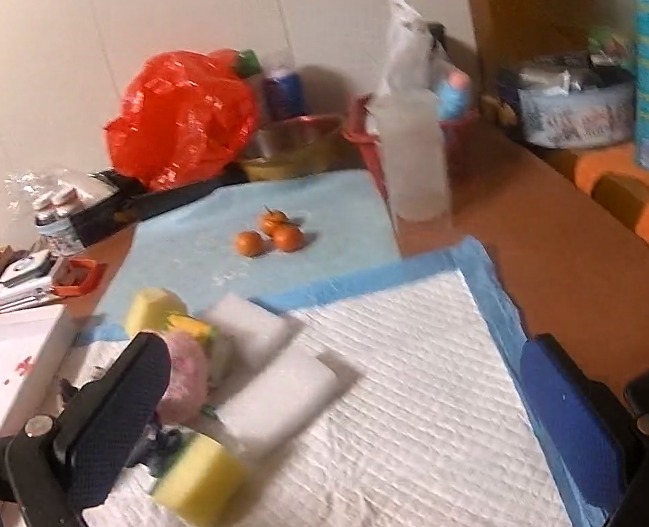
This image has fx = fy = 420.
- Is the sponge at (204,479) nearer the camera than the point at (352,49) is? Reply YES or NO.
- YES
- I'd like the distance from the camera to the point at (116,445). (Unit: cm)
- Its depth is about 8.1 cm.
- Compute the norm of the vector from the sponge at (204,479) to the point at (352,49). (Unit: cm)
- Around 79.3 cm.
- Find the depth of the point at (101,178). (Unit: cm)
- Around 80.7 cm.
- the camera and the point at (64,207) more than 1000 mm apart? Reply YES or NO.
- NO
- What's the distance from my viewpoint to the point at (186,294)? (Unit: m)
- About 0.488 m from the camera.
